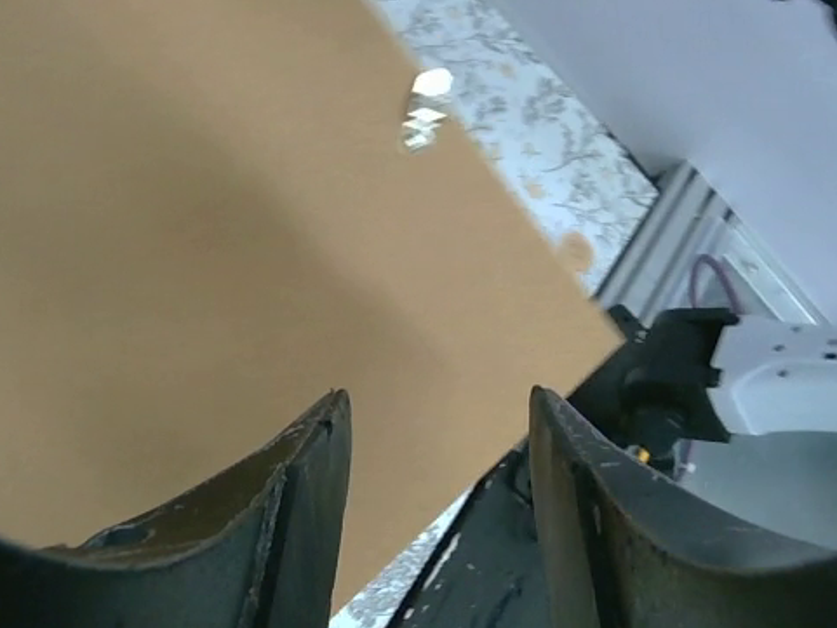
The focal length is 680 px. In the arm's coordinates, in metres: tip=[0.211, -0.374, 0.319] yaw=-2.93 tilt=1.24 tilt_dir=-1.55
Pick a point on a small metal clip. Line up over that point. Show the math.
Small metal clip: pixel (430, 94)
Going straight down, the gripper lands at: (198, 499)
Error right in the image ≈ 0.004 m
Error up in the image ≈ 0.092 m
Image right, in the arm's axes = (cos(yaw), sin(yaw)) = (cos(-2.93), sin(-2.93)) = (-0.978, -0.210)
Image up, in the arm's axes = (-sin(yaw), cos(yaw)) = (0.210, -0.978)
Move = error right · image right + error up · image up = 0.004 · (-0.978, -0.210) + 0.092 · (0.210, -0.978) = (0.015, -0.091) m
Target = tip + move = (0.211, -0.374) + (0.015, -0.091) = (0.226, -0.465) m
Distance to move = √(0.015² + (-0.091)²) = 0.092 m
Lined up before moving (within 0.02 m)? 0.092 ≥ 0.02, so no
